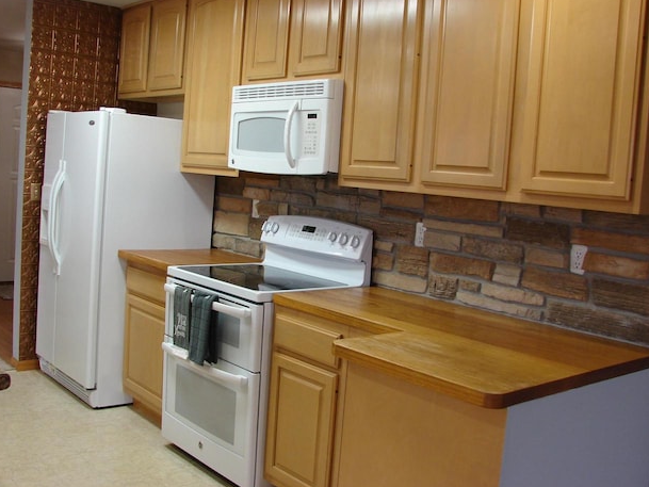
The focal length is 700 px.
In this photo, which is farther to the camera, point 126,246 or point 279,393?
point 126,246

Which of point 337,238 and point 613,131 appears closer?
point 613,131

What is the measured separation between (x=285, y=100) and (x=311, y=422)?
55.9 inches

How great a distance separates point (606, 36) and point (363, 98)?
1042mm

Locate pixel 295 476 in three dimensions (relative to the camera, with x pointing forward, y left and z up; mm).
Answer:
(2698, 110, -895)

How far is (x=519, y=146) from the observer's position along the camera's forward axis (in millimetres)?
2317

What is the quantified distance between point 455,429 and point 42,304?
321 cm

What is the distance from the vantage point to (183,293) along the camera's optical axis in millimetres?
3119

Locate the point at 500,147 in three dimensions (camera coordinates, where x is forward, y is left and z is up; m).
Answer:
(2.36, -0.59, 0.32)

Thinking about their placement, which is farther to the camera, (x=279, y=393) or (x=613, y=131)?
(x=279, y=393)

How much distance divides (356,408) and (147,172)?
2293mm

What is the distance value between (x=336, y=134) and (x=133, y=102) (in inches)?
87.3

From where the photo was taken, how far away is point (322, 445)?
8.45 feet

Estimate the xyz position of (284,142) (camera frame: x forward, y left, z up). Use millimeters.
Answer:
(3128, 181, 451)

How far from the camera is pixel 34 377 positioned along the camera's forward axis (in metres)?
4.26

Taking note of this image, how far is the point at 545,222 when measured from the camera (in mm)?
2579

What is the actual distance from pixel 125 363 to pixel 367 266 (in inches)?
61.0

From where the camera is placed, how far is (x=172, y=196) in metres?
4.01

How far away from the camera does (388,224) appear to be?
3.17 metres

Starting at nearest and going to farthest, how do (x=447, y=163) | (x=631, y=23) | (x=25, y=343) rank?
(x=631, y=23) < (x=447, y=163) < (x=25, y=343)

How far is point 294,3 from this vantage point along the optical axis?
320 centimetres

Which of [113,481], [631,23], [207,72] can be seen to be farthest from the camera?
[207,72]

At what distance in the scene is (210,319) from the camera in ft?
9.69
